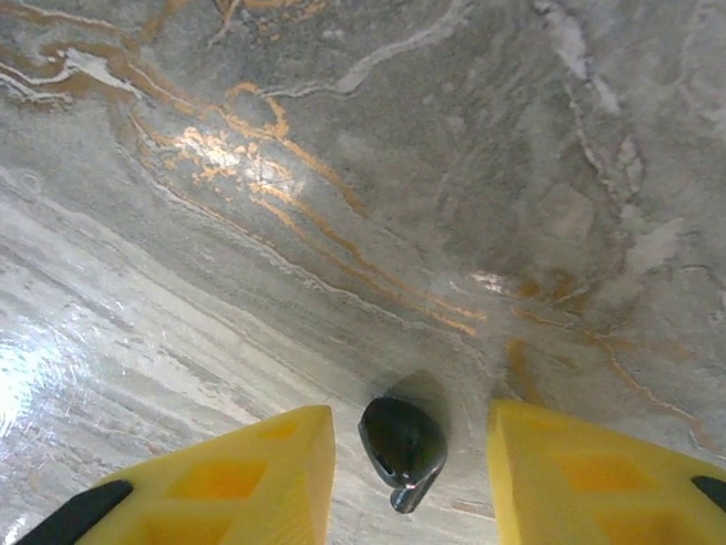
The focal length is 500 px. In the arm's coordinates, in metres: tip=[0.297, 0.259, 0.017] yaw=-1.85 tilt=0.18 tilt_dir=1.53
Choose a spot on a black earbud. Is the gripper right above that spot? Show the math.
Black earbud: pixel (401, 440)
Where the gripper would land: (410, 427)
Offset right in the picture ≈ -0.001 m
Offset up in the picture ≈ -0.001 m
Picture right, in the arm's axes = (cos(yaw), sin(yaw)) = (cos(-1.85), sin(-1.85)) = (-0.276, -0.961)
Picture up, in the arm's axes = (-sin(yaw), cos(yaw)) = (0.961, -0.276)
Move = offset right × picture right + offset up × picture up = -0.001 × (-0.276, -0.961) + (-0.001) × (0.961, -0.276) = (-0.001, 0.001) m
New position = tip + move = (0.297, 0.259) + (-0.001, 0.001) = (0.296, 0.260) m
Distance to move = √((-0.001)² + 0.001²) = 0.001 m
Lined up (within 0.02 m)? 0.001 < 0.02, so yes
